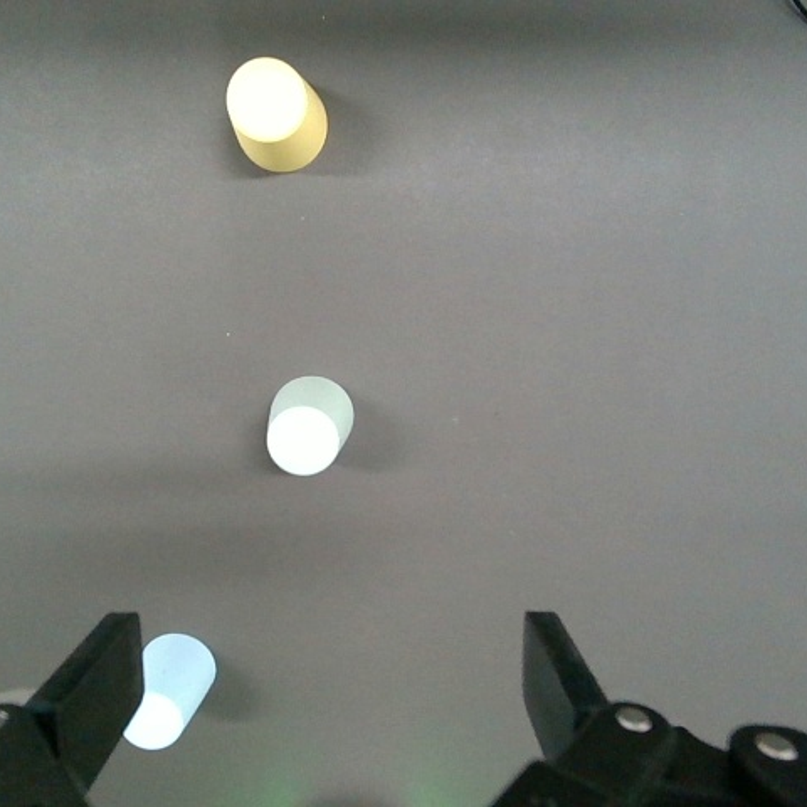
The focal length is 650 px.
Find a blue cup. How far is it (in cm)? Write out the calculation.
Pixel: (172, 690)
Edges: (159, 748), (186, 633)
Apparent size = sqrt((186 - 159)**2 + (748 - 633)**2) = 118 px
True size ~ 10.4 cm
Distance = focal length * true size / apparent size = 650 * 10.4 / 118 = 57.3 cm
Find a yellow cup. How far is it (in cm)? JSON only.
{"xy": [278, 115], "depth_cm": 45.7}
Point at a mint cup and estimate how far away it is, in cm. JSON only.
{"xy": [308, 427], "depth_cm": 49.3}
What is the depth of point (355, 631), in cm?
63.3
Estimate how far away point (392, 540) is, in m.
0.613
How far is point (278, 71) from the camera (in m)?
0.450
